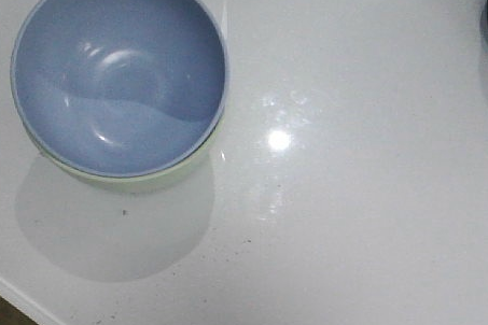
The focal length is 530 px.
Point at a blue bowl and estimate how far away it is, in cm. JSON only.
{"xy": [119, 69], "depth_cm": 39.3}
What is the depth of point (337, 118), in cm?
41.9
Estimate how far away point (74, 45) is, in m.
0.367
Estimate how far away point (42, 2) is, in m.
0.331
